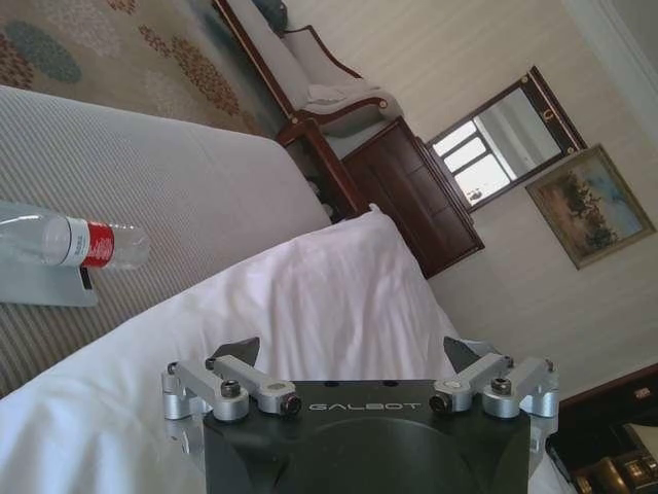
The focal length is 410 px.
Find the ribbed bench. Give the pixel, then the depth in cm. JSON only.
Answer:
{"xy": [154, 175], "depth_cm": 79.3}

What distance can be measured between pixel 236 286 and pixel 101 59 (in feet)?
5.285

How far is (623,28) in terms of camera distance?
2.859 meters

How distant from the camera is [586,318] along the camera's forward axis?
10.895 ft

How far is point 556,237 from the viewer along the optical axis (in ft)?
10.752

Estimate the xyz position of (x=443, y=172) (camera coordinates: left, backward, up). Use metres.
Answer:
(-0.921, -3.296, 0.650)

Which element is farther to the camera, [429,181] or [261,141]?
[429,181]

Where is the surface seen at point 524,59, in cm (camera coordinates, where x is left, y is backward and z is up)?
(-151.1, -312.4, 150.1)

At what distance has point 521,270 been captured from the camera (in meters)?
3.394

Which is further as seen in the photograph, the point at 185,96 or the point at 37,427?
the point at 185,96

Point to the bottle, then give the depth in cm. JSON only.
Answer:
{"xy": [66, 241], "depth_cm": 47.9}

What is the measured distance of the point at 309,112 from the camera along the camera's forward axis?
9.399ft

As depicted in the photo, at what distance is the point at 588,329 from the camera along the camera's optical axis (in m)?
3.328

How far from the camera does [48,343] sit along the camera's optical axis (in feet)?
1.493

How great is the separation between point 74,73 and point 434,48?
272.9cm

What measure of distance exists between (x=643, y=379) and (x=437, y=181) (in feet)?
7.503

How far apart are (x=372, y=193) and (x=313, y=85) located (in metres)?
0.966

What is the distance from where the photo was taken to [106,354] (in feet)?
1.091

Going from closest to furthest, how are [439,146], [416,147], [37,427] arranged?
[37,427] → [416,147] → [439,146]
